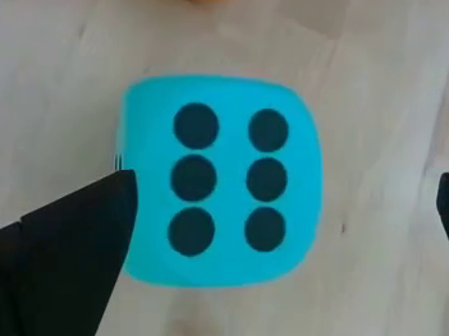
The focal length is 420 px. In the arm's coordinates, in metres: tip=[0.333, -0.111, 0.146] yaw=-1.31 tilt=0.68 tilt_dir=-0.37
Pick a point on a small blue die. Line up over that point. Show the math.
Small blue die: pixel (220, 151)
Spot straight below the gripper: (201, 192)
Offset right in the image ≈ 0.008 m
Offset up in the image ≈ 0.018 m
Image right, in the arm's axes = (cos(yaw), sin(yaw)) = (cos(-1.31), sin(-1.31)) = (0.258, -0.966)
Image up, in the arm's axes = (-sin(yaw), cos(yaw)) = (0.966, 0.258)
Move = offset right × image right + offset up × image up = 0.008 × (0.258, -0.966) + 0.018 × (0.966, 0.258) = (0.019, -0.003) m
Target = tip + move = (0.333, -0.111) + (0.019, -0.003) = (0.352, -0.114) m
Length of the move = √(0.019² + (-0.003)²) = 0.019 m
Lined up to begin with (within 0.02 m)? 0.019 < 0.02, so yes
